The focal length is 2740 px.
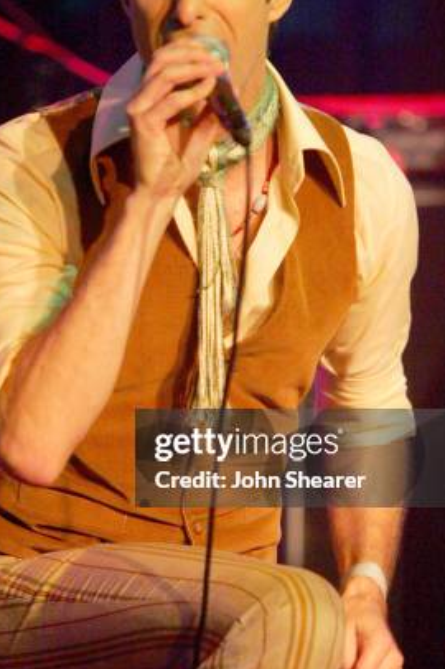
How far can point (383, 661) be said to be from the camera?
136 inches

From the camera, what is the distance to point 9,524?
383 centimetres

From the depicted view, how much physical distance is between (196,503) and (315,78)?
89.2 inches

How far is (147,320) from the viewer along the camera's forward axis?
400cm

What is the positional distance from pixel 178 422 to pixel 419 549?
2.24 meters

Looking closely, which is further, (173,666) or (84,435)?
(84,435)

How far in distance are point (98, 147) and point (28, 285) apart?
295 millimetres

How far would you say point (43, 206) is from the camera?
386cm

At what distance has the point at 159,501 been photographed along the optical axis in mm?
3979

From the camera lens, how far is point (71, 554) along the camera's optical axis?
3579 mm

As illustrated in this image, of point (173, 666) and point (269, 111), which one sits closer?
point (173, 666)

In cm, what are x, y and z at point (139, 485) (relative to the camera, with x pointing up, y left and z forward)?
(-22, 12, 396)

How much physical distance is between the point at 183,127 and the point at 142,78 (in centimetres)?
9

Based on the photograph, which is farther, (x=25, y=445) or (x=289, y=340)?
(x=289, y=340)

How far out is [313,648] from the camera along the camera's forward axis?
3.00 meters

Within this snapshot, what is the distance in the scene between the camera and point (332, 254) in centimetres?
421

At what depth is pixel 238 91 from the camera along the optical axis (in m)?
4.05

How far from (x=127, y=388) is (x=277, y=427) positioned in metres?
0.38

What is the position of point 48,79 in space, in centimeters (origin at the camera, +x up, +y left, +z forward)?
(58, 40, 628)

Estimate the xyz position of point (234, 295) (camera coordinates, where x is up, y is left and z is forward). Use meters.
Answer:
(0.06, -0.02, 4.03)

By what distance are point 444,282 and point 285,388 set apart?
205 cm
